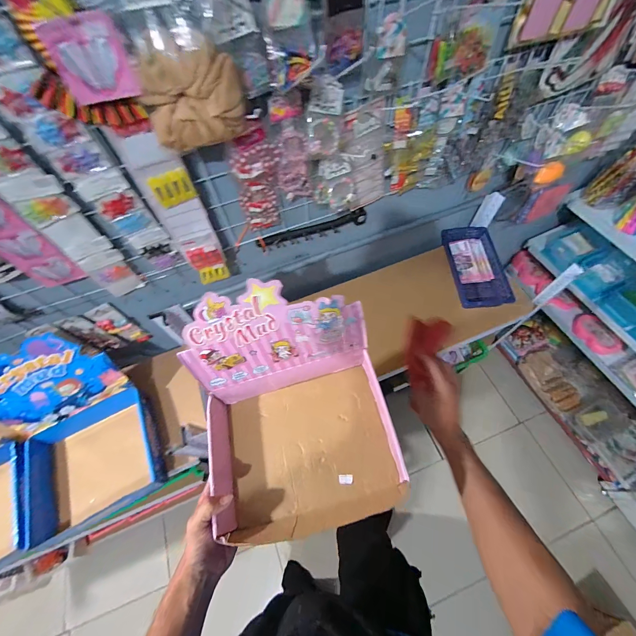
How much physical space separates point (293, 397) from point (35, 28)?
0.54 meters

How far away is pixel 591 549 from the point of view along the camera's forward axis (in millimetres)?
1128

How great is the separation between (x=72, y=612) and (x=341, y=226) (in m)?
1.61

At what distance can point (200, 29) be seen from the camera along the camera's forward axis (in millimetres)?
308

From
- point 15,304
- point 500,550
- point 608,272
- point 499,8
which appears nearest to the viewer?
point 500,550

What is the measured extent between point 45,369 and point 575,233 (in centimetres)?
150.5

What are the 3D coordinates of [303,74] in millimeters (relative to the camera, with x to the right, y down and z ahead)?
(-18, -307, 377)

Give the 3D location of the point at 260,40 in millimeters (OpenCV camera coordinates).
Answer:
(-67, -325, 349)

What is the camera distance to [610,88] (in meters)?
0.62

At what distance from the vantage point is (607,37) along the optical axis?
0.52 metres

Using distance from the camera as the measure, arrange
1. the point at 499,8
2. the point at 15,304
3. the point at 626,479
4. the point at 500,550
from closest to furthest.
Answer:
the point at 500,550 → the point at 499,8 → the point at 15,304 → the point at 626,479

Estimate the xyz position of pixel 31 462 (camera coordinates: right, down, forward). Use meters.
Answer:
(-0.604, 0.305, 0.628)

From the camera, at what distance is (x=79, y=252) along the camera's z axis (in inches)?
19.20

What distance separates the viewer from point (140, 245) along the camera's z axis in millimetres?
542

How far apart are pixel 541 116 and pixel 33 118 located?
0.90 m

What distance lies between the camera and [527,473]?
4.165 feet

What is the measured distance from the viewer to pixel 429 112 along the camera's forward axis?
0.53 m

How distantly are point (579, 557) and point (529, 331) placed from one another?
88.1cm

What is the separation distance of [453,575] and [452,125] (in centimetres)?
136.2

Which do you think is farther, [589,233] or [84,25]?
[589,233]

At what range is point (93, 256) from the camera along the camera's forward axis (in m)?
0.50

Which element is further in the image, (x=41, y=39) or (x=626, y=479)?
(x=626, y=479)

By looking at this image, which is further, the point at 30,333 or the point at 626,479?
the point at 626,479
